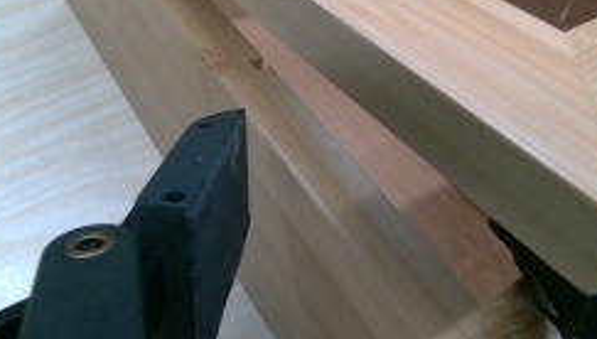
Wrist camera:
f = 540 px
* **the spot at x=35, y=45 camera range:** 22.5 centimeters.
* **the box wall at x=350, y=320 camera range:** 9.5 centimeters.
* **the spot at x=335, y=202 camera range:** 8.9 centimeters.
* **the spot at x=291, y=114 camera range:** 9.9 centimeters.
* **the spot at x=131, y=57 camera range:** 17.9 centimeters.
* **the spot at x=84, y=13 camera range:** 21.7 centimeters.
